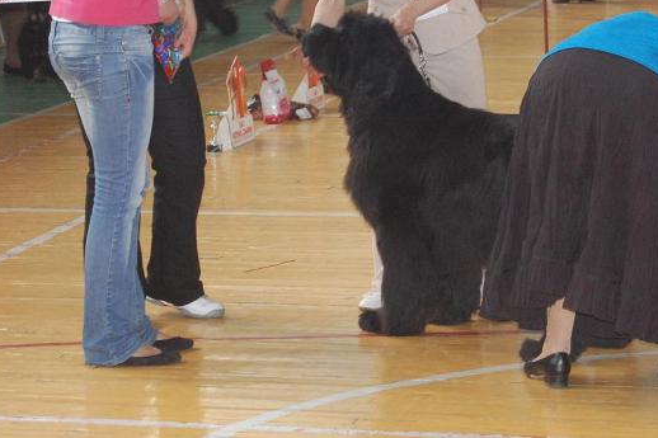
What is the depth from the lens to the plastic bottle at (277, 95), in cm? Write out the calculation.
Edge pixels: (269, 59), (278, 123)
Physical size across the line of sight ~ 35.3 cm
Size in pixels = sqrt((278 - 269)**2 + (123 - 59)**2) = 65 px
Focal length ~ 1480 px
Depth = focal length * physical size / size in pixels = 1480 * 35.3 / 65 = 803.8 cm
